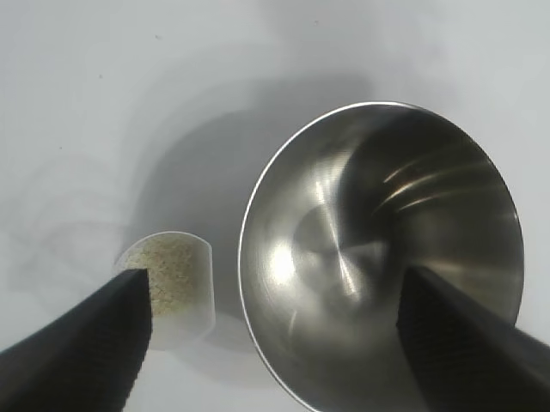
Looking through the camera, the surface at column 229, row 396 is about thirty-six centimetres away.
The camera is separated from the surface at column 168, row 72 by thirty-six centimetres.
The distance of the surface at column 320, row 206 from the surface at column 467, row 269 is about thirteen centimetres.
The distance between the camera and the surface at column 320, row 206 comes out to thirty-nine centimetres.
The surface at column 94, row 124 and the surface at column 389, row 300 sit about twenty-eight centimetres from each other.
